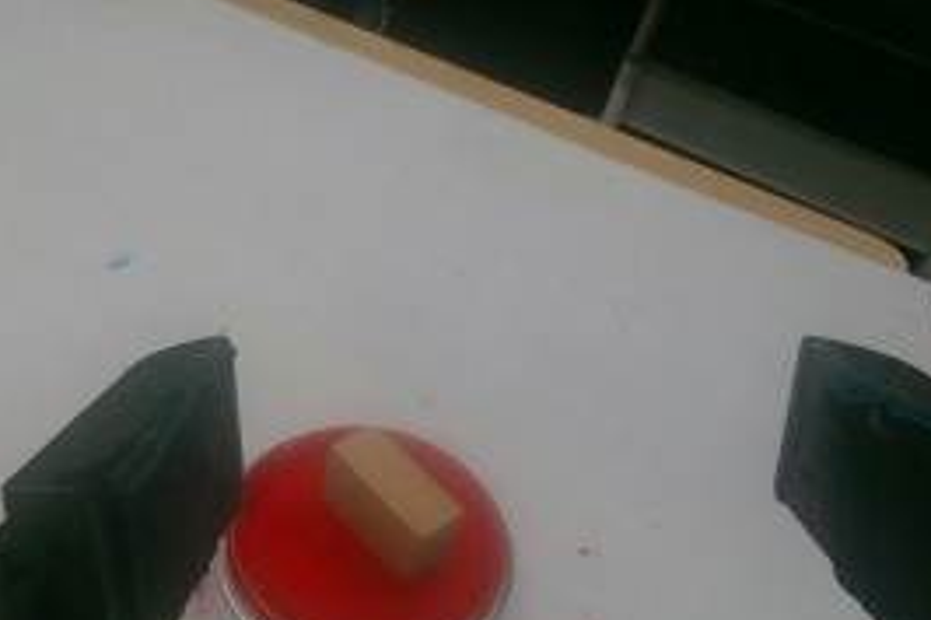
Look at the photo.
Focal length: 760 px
What distance is there between the wooden block at [390, 502] and the red dish at [365, 572]?
Around 0.024 meters.
Could you tell me the width of the wooden block at [390, 502]?
Around 0.024 meters.
Please estimate the real-world length of the wooden block at [390, 502], taking its longest visible dimension.
Around 0.041 meters.
Can you tell how far the red dish at [365, 572] is from the camera?
Around 0.195 meters.
Tell me the distance from the viewpoint to the wooden block at [390, 502].
Around 0.184 meters.
